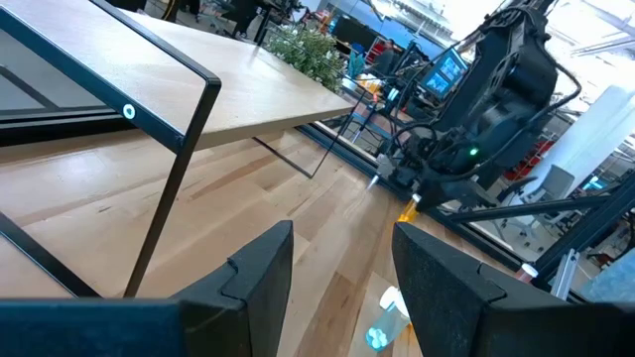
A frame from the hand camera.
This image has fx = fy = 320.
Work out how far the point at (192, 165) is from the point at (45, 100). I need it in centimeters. 204.2 centimeters
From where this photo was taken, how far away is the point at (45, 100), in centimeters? 183.2 centimeters
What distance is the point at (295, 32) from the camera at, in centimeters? 61.6 centimeters
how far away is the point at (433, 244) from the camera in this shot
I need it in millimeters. 85 millimeters
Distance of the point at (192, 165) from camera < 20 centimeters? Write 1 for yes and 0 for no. 0
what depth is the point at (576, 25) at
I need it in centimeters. 356.8 centimeters
